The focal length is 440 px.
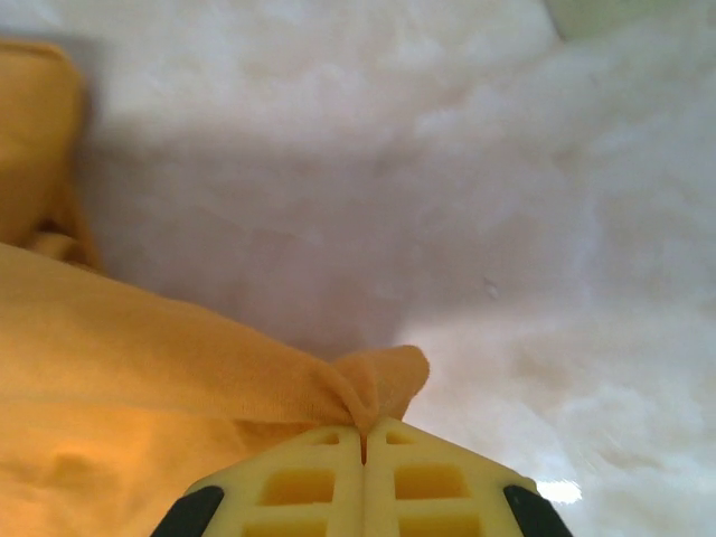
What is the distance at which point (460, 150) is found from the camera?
175 mm

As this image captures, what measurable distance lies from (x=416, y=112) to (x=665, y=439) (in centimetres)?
15.6

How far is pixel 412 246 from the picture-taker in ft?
0.581

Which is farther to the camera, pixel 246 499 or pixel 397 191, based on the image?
pixel 397 191

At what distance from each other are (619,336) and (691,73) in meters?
0.102

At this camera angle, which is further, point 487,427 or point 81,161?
point 81,161

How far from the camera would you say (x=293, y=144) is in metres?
0.185

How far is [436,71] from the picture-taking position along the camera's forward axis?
177 mm

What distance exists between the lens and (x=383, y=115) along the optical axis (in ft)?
0.590

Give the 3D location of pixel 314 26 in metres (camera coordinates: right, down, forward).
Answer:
(-0.018, -0.105, 0.185)

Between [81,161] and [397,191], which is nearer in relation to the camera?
[397,191]

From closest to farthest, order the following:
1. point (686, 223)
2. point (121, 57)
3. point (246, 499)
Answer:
1. point (246, 499)
2. point (686, 223)
3. point (121, 57)

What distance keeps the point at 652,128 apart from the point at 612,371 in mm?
93

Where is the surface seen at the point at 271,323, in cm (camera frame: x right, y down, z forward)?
(-3.7, 2.1, 18.5)

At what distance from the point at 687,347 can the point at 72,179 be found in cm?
26.6

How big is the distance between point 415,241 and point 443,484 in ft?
0.384

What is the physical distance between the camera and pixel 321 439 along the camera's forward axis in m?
0.079

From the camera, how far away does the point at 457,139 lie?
0.175 m

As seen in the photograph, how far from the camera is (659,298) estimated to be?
0.162m

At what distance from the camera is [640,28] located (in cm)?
16.5

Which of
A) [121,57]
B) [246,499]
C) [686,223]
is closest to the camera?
[246,499]

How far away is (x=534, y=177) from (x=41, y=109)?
19.4 centimetres

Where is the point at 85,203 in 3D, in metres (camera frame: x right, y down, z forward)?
(-0.125, -0.032, 0.200)
